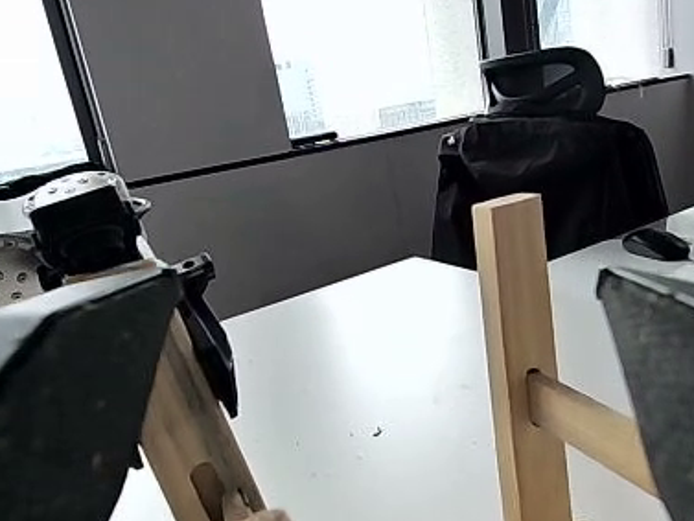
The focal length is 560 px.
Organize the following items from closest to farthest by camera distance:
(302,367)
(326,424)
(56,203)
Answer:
1. (56,203)
2. (326,424)
3. (302,367)

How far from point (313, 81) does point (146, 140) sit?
22.31 inches

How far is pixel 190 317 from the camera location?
25.3 cm

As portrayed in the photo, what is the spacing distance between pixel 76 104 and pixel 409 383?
3.893 ft

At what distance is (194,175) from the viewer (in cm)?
145.9

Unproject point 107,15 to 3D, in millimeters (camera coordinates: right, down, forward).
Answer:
(-549, -569, 1350)

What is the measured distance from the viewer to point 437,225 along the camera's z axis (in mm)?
1278

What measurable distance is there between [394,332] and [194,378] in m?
0.51

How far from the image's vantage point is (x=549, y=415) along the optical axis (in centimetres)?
24.7

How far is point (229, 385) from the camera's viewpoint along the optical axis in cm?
25.7

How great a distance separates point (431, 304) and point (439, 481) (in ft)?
1.26

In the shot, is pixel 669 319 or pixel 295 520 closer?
pixel 669 319

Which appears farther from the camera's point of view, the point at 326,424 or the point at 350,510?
the point at 326,424

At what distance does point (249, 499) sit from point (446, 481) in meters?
0.23

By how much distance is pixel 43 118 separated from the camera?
1425 millimetres

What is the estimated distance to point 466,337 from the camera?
26.59 inches

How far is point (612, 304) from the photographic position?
9.3 centimetres

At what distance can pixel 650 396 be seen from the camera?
80 mm

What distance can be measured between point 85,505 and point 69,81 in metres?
1.52

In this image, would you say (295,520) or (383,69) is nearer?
(295,520)

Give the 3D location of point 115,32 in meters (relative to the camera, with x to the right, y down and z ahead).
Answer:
(-0.536, -0.534, 1.360)

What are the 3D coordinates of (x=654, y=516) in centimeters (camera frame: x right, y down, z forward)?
(20.2, 16.8, 35.3)

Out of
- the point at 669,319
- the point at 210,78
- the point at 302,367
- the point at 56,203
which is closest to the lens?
the point at 669,319
